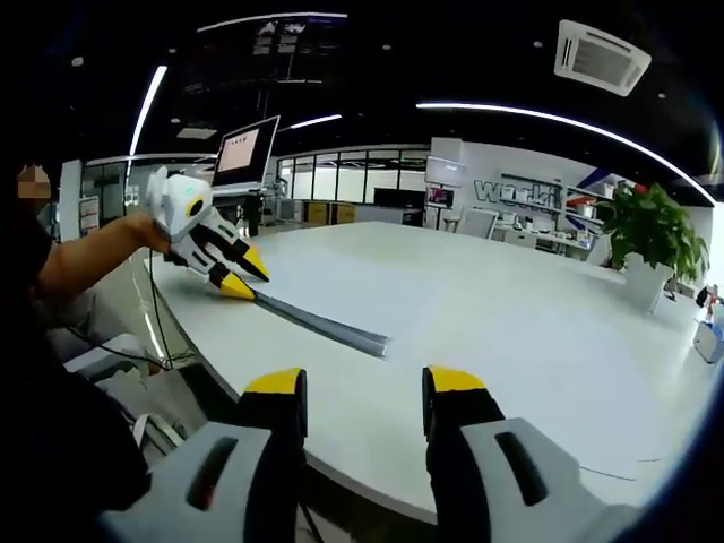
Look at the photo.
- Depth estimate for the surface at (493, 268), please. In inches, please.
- 21.0 inches
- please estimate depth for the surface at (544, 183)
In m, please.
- 3.760 metres
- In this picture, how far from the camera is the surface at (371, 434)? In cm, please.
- 12.0 centimetres
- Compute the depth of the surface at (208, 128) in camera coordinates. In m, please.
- 3.981 metres
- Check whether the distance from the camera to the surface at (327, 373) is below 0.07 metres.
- no
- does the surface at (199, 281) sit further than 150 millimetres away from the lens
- yes
